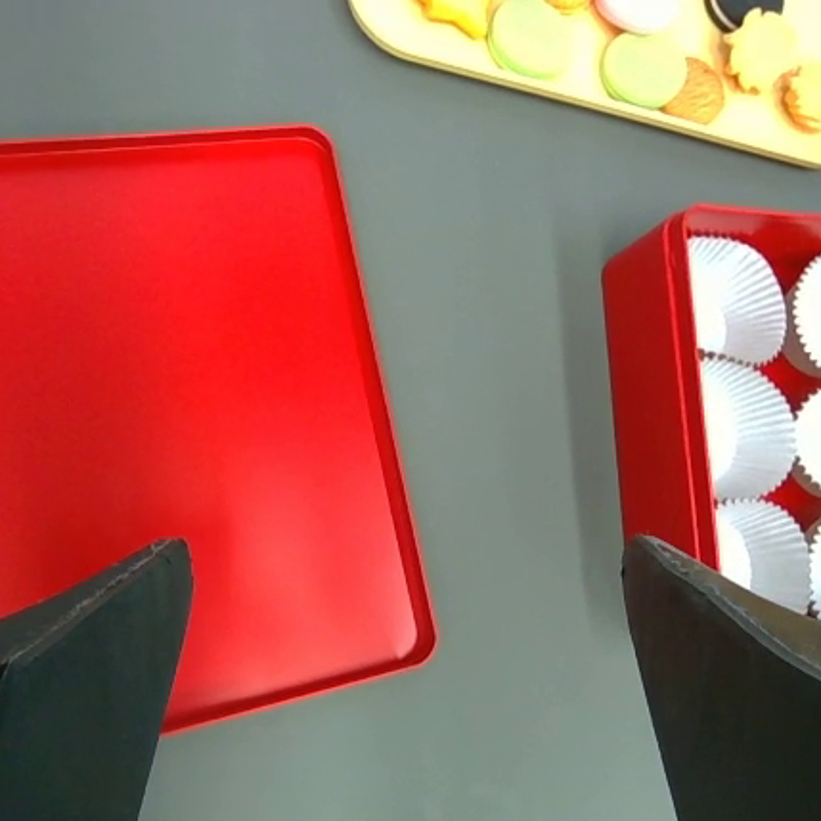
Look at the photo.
For the pale orange cookie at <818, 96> to get to the red box at <647, 305>, it must be dragged across the image to the left.
In image coordinates, the gripper lies on the following side of the yellow tray at <754, 123>: left.
Considering only the image's vertical axis, the way the red box at <647, 305> lies from the yellow tray at <754, 123> is down.
Along the image's vertical axis, the pale orange cookie is displaced from the red box at <647, 305> in this direction: up.
